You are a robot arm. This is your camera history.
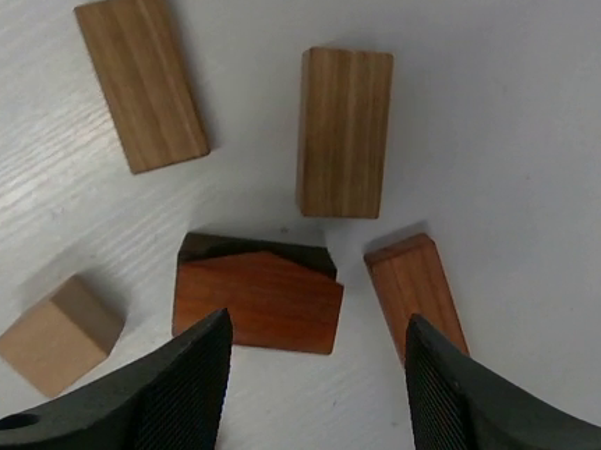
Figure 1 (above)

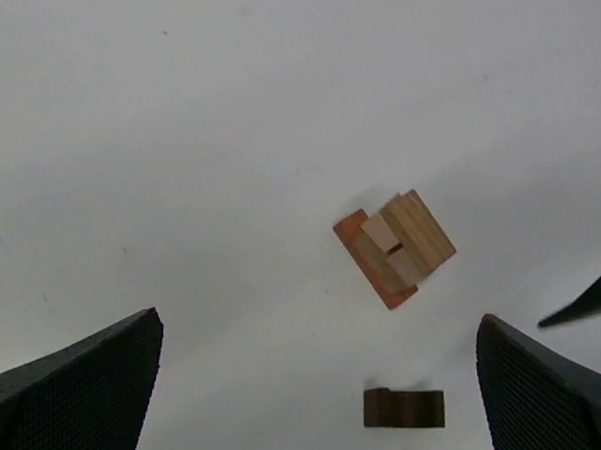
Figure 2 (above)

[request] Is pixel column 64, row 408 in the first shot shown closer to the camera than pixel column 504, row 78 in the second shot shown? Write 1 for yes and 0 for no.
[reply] 1
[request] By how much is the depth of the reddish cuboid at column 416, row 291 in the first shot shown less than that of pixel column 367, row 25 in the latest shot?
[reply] 35.6 centimeters
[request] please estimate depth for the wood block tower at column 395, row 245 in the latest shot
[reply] 42.6 centimeters
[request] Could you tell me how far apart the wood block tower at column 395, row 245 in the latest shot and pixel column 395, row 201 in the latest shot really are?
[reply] 3.7 centimeters
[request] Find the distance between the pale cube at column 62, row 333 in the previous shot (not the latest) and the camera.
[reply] 20.5 centimeters
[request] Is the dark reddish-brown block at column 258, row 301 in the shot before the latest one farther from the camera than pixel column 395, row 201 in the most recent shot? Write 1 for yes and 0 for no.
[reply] 0
